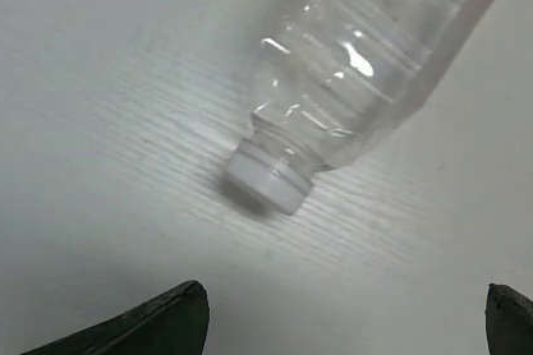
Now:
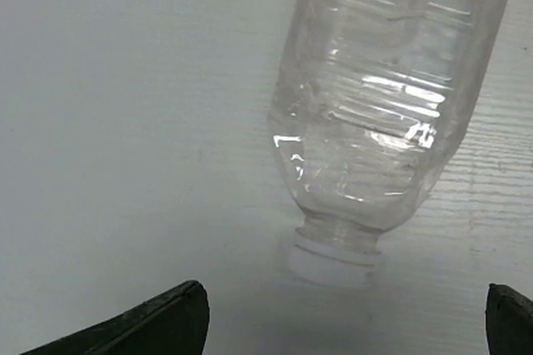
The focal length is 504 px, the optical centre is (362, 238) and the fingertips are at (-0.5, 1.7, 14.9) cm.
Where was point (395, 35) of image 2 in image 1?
out of view
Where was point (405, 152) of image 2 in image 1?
[377, 97]
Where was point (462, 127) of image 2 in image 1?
[422, 96]
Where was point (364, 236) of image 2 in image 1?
[308, 163]
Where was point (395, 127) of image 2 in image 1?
[375, 73]
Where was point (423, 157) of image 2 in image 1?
[385, 110]
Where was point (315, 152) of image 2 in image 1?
[296, 70]
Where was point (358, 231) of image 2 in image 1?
[306, 157]
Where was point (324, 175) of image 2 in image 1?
[296, 93]
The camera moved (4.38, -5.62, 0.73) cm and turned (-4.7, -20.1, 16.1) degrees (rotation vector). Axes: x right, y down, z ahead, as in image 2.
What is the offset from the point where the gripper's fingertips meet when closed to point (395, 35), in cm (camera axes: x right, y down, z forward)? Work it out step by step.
Match in image 1: out of view, so can't triangulate
Estimated depth ≈ 18.9 cm
Right of the camera = (x - centre x) * depth / focal length = (395 - 362) * 18.9 / 504 = 1.2 cm
Down from the camera = (y - centre y) * depth / focal length = (35 - 238) * 18.9 / 504 = -7.6 cm
Offset = (right, down, depth) - fingertips = (1.2, -7.6, 18.9) - (-0.5, 1.7, 14.9) = (1.7, -9.3, 4.0) cm
If I closed now, would that point be between the fingertips? no
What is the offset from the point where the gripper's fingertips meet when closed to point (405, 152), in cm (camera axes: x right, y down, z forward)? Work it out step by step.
Match in image 1: (377, 97)
Lens distortion: small
Without the rotation = (377, 97) rotated by (4.7, 20.1, -16.1) degrees = (513, 16)
Shift in y = 16 - 152 = -136 px
Pixels from centre = 16 - 238 = -222 px
Depth = (focal length * move down - pixels from centre * move ahead) / shift = (504 * (-5.62) - (-222) * 0.73) / (-136) = (-2832.48 - (-162.06)) / (-136) = -2670.42 / (-136) = 19.6 cm
Right of the camera = (x - centre x) * depth / focal length = (405 - 362) * 19.6 / 504 = 1.7 cm
Down from the camera = (y - centre y) * depth / focal length = (152 - 238) * 19.6 / 504 = -3.3 cm
Offset = (right, down, depth) - fingertips = (1.7, -3.3, 19.6) - (-0.5, 1.7, 14.9) = (2.2, -5.0, 4.7) cm
If I closed now, would that point be between the fingertips? no
